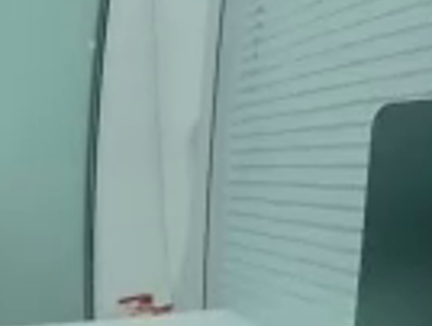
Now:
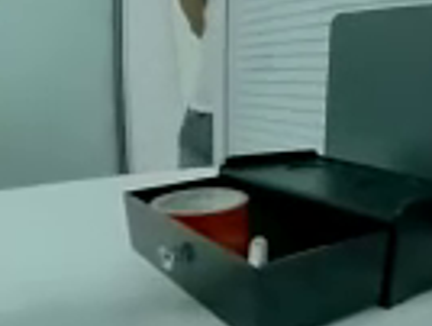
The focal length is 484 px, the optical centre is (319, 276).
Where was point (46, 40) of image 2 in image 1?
[14, 136]
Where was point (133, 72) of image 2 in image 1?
[109, 180]
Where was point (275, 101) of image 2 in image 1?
[275, 233]
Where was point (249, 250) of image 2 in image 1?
out of view
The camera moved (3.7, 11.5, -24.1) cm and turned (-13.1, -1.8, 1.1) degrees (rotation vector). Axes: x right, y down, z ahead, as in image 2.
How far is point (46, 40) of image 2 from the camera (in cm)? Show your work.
Match in image 1: (14, 136)
Lens distortion: too large to triangulate
Depth by eye ≈ 144.7 cm
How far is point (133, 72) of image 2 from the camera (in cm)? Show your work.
Match in image 1: (109, 180)
Lens distortion: too large to triangulate
Depth by eye ≈ 160.8 cm
